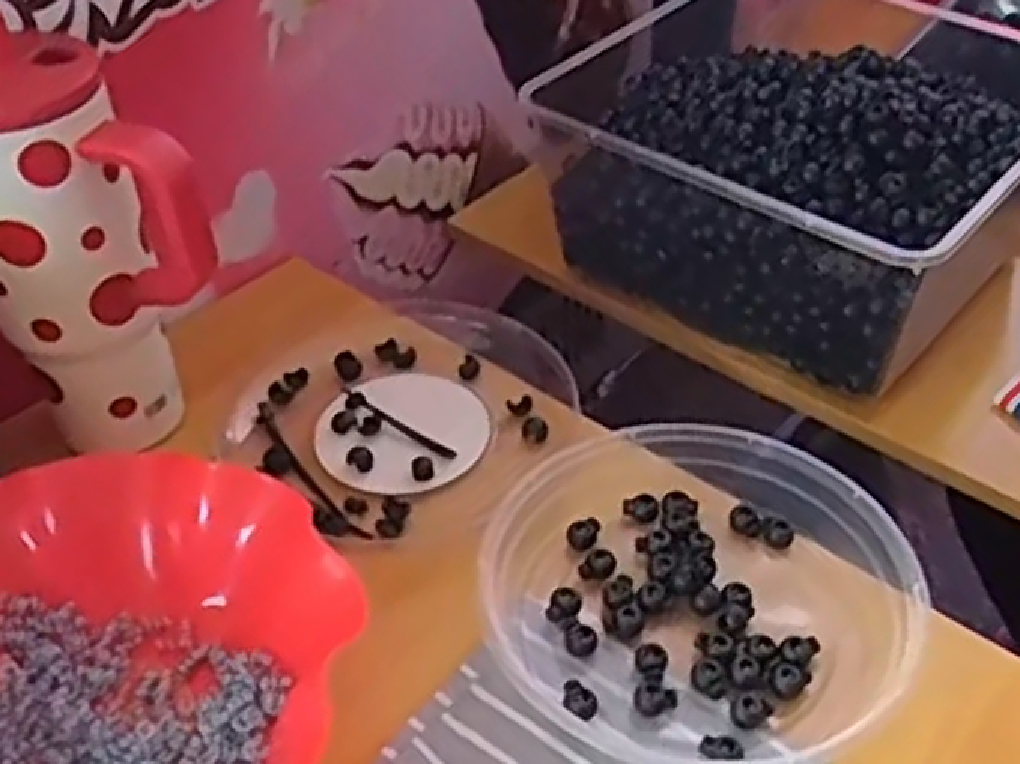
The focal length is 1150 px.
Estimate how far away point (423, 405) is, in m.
0.655
